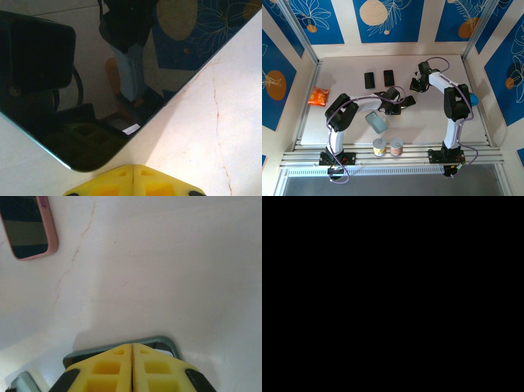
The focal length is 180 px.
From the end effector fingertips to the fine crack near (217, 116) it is 65 mm.
